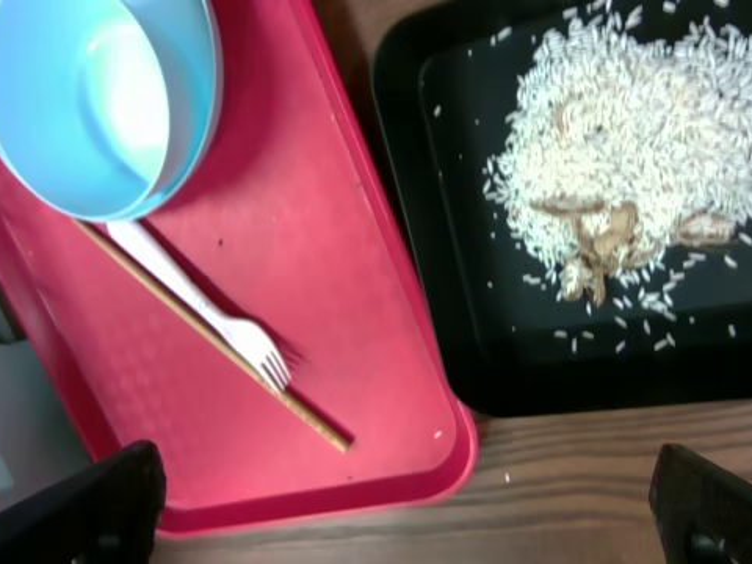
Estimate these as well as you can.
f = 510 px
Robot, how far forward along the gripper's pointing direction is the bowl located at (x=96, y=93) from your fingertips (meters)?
The approach-axis offset between the TCP and the bowl located at (x=96, y=93) is 0.250 m.

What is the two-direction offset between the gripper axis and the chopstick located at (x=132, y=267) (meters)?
To center the chopstick located at (x=132, y=267) on the tool axis, the gripper moves 0.182 m left and 0.058 m down.

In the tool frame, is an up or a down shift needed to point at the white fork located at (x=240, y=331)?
To aim directly at the white fork located at (x=240, y=331), the end effector must shift, in its own frame, down.

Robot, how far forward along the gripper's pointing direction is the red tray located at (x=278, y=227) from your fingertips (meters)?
The approach-axis offset between the TCP and the red tray located at (x=278, y=227) is 0.211 m.

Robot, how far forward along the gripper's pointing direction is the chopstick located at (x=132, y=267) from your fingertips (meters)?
The approach-axis offset between the TCP and the chopstick located at (x=132, y=267) is 0.232 m.

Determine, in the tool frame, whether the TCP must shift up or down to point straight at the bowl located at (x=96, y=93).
To aim directly at the bowl located at (x=96, y=93), the end effector must shift, in its own frame, up.

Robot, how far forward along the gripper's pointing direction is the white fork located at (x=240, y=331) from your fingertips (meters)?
The approach-axis offset between the TCP and the white fork located at (x=240, y=331) is 0.204 m.

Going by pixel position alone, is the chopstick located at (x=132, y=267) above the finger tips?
Yes.

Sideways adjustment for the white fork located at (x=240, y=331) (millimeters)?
Centering the tool tip on the white fork located at (x=240, y=331) calls for a sideways translation of 106 mm left.

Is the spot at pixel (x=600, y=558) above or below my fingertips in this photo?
In the photo, the spot at pixel (x=600, y=558) is below the fingertips.

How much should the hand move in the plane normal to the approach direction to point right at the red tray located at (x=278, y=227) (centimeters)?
The in-plane displacement from the gripper axis to the red tray located at (x=278, y=227) amounts to 7.7 cm left and 2.4 cm down.

